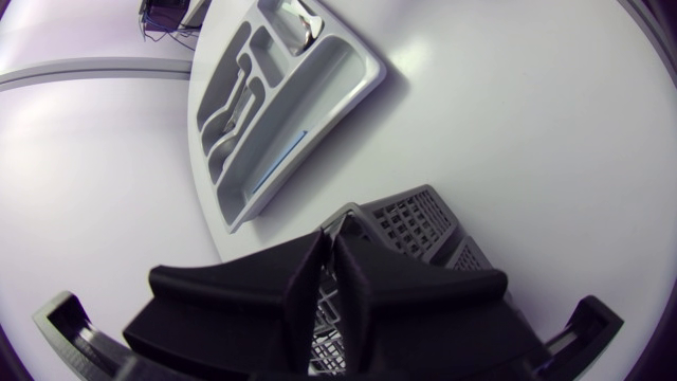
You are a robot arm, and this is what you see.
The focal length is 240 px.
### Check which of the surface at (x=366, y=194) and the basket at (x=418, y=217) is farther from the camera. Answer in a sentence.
When the surface at (x=366, y=194) and the basket at (x=418, y=217) are compared by camera distance, the farther is the surface at (x=366, y=194).

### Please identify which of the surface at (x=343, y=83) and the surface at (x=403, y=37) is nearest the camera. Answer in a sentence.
The surface at (x=343, y=83) and the surface at (x=403, y=37) differ in depth, and the closer of them is the surface at (x=403, y=37).

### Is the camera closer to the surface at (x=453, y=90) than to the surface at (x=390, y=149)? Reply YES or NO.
YES

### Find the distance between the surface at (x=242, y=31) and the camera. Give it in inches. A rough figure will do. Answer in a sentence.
The surface at (x=242, y=31) has a depth from the camera of 14 in.

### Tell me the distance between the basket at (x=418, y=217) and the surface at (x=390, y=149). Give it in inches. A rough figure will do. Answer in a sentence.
From the basket at (x=418, y=217) to the surface at (x=390, y=149) it is 4 in.

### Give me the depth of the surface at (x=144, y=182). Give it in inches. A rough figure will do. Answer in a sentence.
Relative to the camera, the surface at (x=144, y=182) sits at a depth of 24 in.

